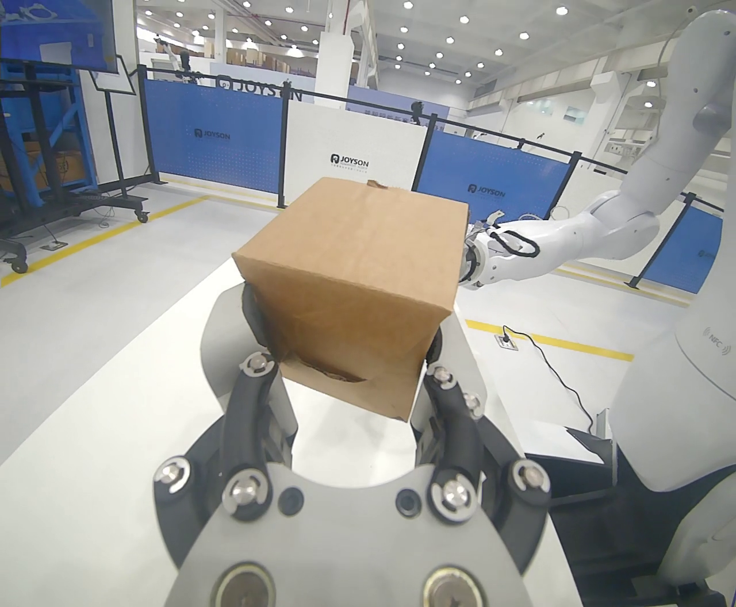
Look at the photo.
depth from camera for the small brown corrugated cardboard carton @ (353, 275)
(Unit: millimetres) About 88 millimetres
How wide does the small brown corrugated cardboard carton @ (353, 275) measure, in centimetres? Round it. About 7 centimetres
